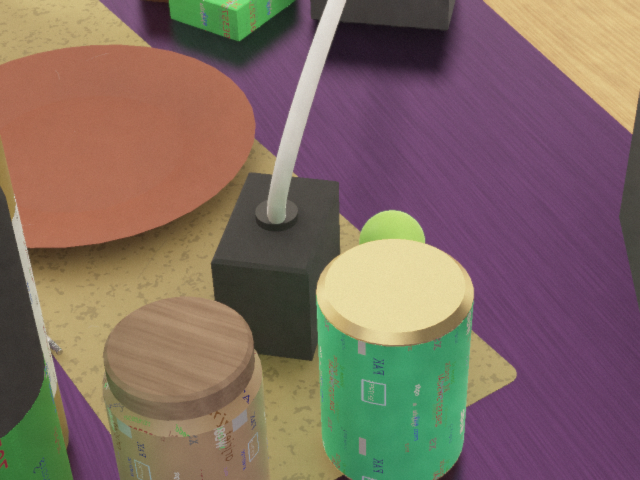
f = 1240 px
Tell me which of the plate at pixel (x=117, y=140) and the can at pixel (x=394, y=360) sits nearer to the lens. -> Should be the can.
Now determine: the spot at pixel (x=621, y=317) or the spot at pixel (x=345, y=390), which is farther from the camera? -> The spot at pixel (x=621, y=317), by depth.
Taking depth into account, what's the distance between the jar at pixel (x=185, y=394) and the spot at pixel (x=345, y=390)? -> 4.1 inches
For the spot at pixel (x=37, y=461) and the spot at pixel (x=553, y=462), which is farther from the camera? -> It would be the spot at pixel (x=553, y=462).
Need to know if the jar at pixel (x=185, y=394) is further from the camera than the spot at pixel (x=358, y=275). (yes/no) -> No.
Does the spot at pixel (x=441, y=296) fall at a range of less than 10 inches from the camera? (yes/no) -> No.
